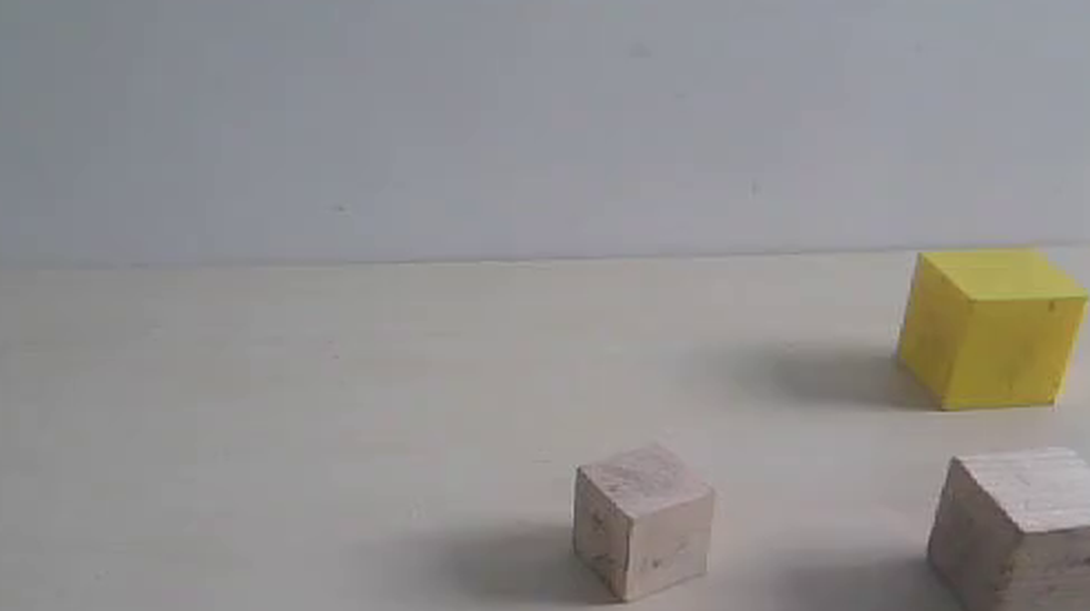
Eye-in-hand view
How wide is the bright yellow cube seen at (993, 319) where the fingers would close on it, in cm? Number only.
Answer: 8.3
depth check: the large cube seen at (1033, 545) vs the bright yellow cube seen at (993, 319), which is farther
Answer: bright yellow cube
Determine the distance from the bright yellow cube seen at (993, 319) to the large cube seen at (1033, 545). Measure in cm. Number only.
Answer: 16.9
